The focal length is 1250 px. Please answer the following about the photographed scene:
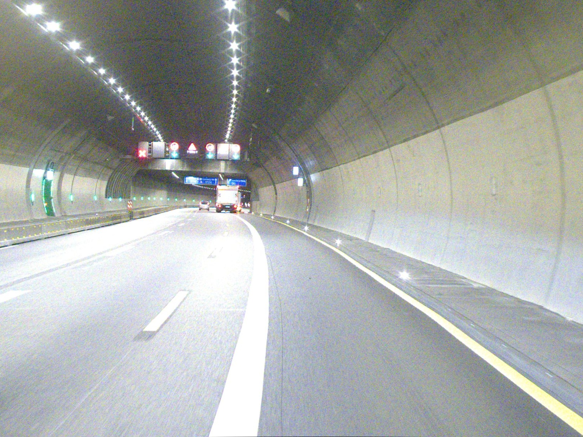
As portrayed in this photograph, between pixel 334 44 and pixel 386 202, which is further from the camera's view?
pixel 386 202

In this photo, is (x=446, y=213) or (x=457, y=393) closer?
(x=457, y=393)

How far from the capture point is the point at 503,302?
1689cm

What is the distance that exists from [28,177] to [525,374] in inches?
2395

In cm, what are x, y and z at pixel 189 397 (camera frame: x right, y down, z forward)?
(-77, 135, 945)

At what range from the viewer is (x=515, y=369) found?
10.9 metres

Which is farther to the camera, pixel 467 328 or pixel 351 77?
pixel 351 77

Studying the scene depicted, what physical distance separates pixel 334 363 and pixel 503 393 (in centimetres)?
204

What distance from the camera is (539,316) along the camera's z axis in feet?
49.6

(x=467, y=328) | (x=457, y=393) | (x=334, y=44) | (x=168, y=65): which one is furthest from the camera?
(x=168, y=65)

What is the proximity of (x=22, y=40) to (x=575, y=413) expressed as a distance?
3861 centimetres

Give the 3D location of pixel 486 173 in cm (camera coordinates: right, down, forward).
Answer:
(368, -84, 2355)

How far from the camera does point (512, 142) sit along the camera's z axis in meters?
20.5

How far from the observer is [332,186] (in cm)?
6878

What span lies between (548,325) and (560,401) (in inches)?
194

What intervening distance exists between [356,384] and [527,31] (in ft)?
26.6

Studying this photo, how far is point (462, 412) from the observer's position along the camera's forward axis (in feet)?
29.0

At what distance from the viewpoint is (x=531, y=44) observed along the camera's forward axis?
1696cm

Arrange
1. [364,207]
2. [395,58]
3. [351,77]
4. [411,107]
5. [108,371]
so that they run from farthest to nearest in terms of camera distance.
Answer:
[364,207]
[351,77]
[411,107]
[395,58]
[108,371]

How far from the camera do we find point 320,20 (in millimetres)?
33007

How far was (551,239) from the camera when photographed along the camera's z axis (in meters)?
17.9

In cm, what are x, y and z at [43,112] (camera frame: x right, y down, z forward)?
(-1236, -527, 6251)

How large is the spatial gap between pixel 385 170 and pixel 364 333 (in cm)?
2903
